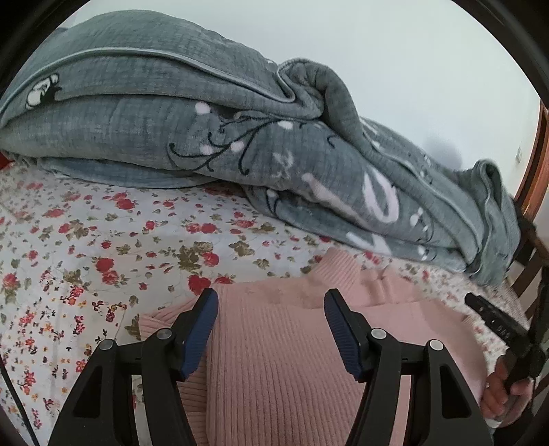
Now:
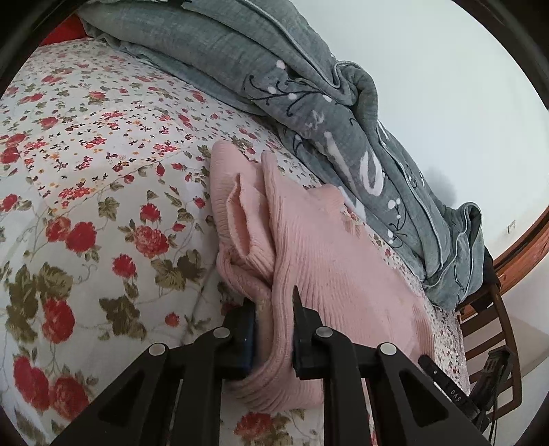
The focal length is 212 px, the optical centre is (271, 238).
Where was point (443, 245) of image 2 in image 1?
[476, 227]
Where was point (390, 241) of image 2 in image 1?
[424, 257]
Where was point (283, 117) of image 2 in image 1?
[239, 177]
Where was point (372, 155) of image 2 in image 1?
[373, 174]
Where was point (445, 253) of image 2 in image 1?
[479, 232]
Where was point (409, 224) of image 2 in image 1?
[438, 229]
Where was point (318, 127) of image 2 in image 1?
[290, 173]
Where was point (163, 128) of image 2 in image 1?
[77, 316]
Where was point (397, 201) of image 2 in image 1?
[419, 212]
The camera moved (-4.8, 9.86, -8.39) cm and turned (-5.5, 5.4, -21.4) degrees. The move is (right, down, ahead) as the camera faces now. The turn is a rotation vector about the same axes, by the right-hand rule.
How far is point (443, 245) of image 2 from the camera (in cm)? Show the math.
Match in image 1: (476, 227)
Lens distortion: too large to triangulate
Estimated depth ~ 47.1 cm
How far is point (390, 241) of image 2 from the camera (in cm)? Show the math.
Match in image 1: (424, 257)
Lens distortion: too large to triangulate
Estimated depth ~ 45.0 cm
